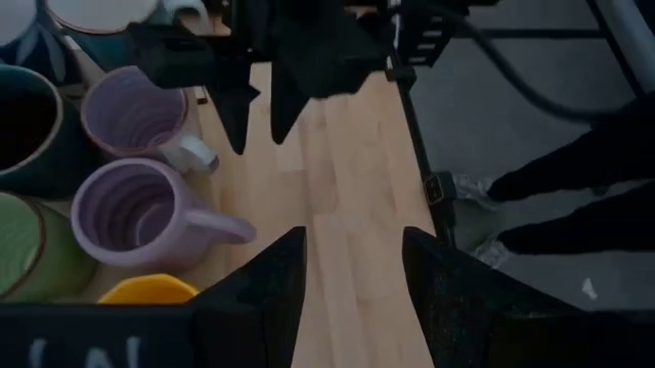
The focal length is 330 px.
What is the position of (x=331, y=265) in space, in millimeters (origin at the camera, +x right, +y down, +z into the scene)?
(2, 119, 506)

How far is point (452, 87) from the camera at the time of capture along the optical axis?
1.70 metres

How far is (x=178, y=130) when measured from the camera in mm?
280

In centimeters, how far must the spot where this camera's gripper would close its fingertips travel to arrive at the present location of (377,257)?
42.5

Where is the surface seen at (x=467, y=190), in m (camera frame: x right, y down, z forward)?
(0.596, 0.016, 1.437)

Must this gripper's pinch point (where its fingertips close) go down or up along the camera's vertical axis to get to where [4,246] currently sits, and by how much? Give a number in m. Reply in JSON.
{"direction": "down", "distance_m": 0.025}

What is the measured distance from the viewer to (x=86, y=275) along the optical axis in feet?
1.01

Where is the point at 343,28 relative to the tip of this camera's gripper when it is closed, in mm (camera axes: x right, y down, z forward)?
(-2, -114, 87)

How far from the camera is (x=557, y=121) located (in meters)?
1.72

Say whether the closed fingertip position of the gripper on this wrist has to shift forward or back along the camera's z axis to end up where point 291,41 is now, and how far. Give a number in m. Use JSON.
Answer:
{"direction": "forward", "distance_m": 0.095}

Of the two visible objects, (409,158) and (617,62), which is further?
(617,62)

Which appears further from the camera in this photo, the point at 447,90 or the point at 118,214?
the point at 447,90

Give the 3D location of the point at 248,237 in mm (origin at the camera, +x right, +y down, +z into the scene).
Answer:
(-72, 45, 291)

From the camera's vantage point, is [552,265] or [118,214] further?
[552,265]

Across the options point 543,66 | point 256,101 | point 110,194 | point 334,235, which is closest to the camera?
point 110,194

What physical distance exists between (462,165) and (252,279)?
63.94 inches

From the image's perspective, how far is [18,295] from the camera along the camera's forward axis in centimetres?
23.3

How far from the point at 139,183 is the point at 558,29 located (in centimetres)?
243.6

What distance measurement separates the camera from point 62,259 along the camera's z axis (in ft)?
0.86

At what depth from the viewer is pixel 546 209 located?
154.4 cm

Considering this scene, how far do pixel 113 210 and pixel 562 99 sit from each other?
2.13 m

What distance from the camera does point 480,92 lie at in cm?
171.5

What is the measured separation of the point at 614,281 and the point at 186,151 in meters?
1.88

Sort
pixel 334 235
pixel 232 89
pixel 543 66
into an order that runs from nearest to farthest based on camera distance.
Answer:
pixel 232 89, pixel 334 235, pixel 543 66

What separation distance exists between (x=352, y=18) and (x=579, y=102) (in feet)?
6.86

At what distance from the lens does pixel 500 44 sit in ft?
6.05

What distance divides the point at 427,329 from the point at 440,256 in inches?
0.85
